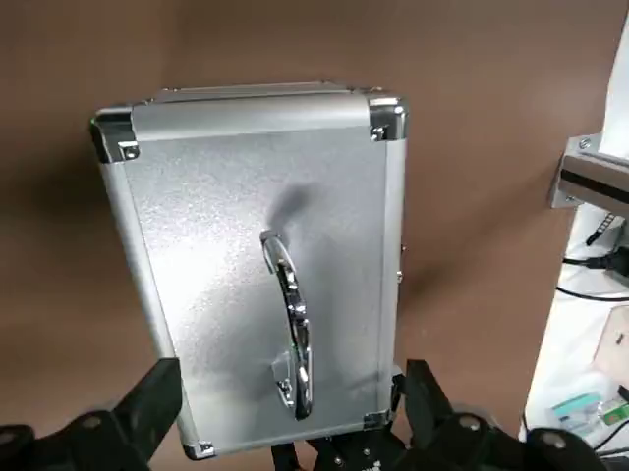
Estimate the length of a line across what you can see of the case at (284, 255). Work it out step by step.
True span ≈ 15.0 cm
Opposite edges: (135, 282), (400, 235)
Span in the image = √((400 − 135)² + (282 − 235)²) = 269 px
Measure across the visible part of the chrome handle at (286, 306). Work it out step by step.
True span ≈ 9.9 cm
Opposite edges: (280, 239), (298, 419)
Span in the image = √((298 − 280)² + (419 − 239)²) = 181 px
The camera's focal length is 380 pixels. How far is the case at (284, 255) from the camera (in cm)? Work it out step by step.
Distance from the camera = focal length × true span / span in the image = 380 × 15.0 / 269 = 21.2 cm
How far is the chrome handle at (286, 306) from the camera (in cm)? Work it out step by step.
Distance from the camera = focal length × true span / span in the image = 380 × 9.9 / 181 = 20.8 cm
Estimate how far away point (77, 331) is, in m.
0.39
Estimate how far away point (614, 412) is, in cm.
61.6
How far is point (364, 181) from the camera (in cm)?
20.3
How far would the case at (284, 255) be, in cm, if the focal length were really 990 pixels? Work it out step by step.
Distance from the camera = focal length × true span / span in the image = 990 × 15.0 / 269 = 55.2 cm
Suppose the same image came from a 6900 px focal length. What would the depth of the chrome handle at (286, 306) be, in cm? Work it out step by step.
Distance from the camera = focal length × true span / span in the image = 6900 × 9.9 / 181 = 377.4 cm
